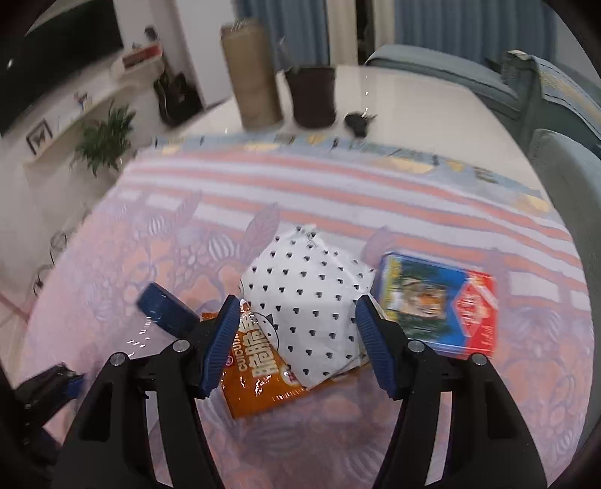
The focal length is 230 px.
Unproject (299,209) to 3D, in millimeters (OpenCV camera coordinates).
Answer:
(-1, -31, 204)

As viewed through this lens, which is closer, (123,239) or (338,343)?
(338,343)

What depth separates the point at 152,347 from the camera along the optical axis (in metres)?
0.139

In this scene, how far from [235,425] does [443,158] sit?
338mm

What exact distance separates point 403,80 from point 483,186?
515mm

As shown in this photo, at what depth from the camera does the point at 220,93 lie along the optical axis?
1604mm

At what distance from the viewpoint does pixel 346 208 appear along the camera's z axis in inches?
7.76

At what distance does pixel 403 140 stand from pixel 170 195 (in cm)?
31.3

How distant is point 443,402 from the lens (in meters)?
0.095

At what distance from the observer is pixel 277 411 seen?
0.360 ft

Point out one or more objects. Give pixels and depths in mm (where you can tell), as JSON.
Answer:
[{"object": "blue-grey sofa", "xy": [556, 113]}, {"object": "dark brown cup", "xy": [312, 97], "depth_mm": 275}, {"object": "small black key fob", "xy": [357, 122], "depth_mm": 297}, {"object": "orange snack packet", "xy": [259, 372], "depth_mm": 118}, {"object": "white wrapper", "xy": [304, 301], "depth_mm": 131}, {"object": "tan canister", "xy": [255, 75], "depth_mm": 257}]

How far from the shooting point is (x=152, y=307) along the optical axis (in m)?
0.104

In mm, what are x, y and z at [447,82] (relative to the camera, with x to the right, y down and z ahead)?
(517, -567, 537)

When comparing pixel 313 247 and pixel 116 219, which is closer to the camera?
pixel 313 247

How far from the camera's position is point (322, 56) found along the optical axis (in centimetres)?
147.1

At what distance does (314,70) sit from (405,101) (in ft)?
0.802

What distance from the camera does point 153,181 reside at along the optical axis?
0.283 metres
